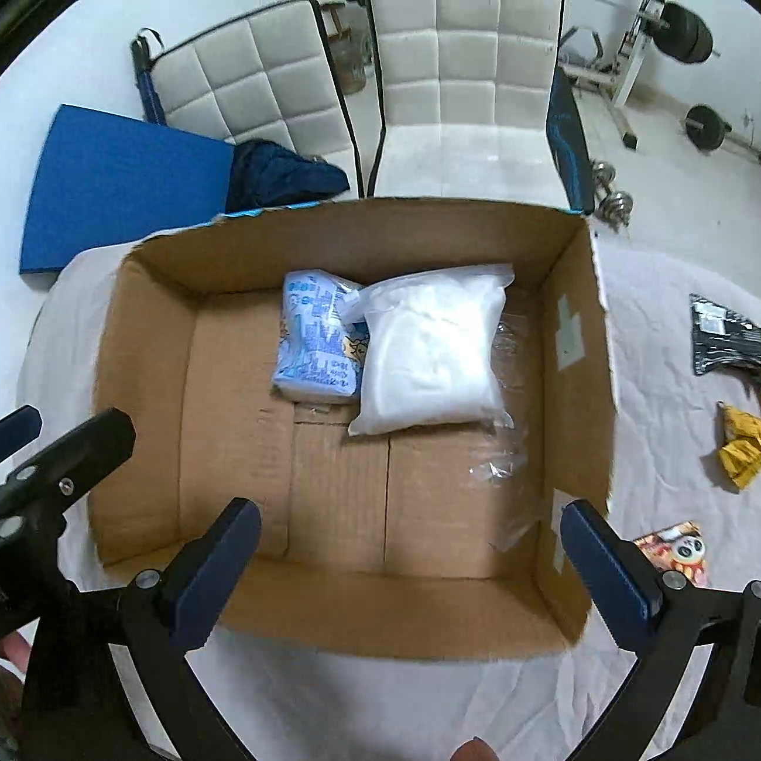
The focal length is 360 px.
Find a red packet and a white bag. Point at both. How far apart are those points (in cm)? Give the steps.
Red packet: at (677, 548), depth ≈ 22.1 cm
White bag: at (430, 323), depth ≈ 21.8 cm
Offset in the image plane ≈ 27.2 cm
Depth offset = 22.1 - 21.8 = 0.3 cm
Straight-line distance = √(offset in the image plane² + depth offset²) = √(27.2² + 0.3²) = 27.2 cm
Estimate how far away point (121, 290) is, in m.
0.205
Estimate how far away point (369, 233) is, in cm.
21.6
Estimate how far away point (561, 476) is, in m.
0.218
